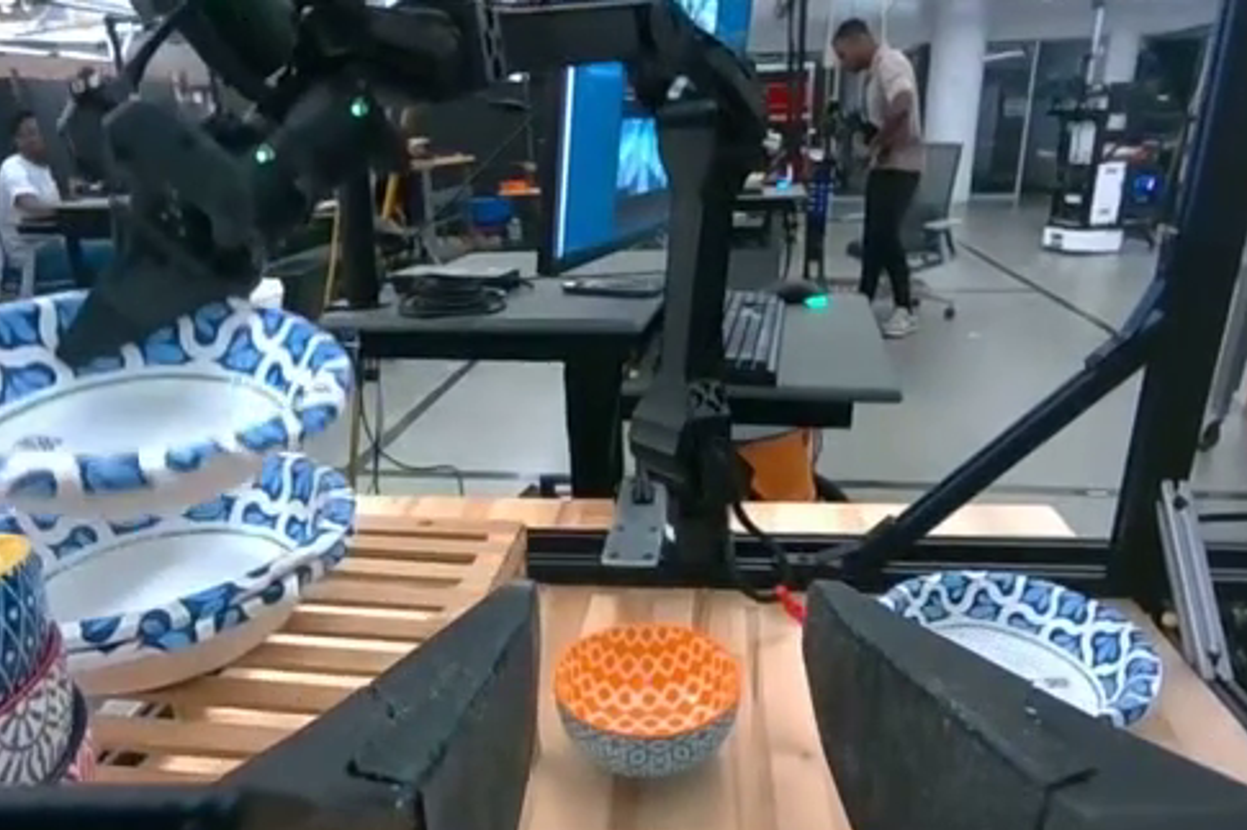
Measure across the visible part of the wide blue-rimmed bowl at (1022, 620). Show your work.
Physical span ≈ 17.2 cm
Opposite edges: (936, 573), (1157, 690)
Span in the image = √((1157 - 936)² + (690 - 573)²) = 250 px
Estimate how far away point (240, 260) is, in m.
0.411
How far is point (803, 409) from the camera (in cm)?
109.5
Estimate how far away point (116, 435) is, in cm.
38.0
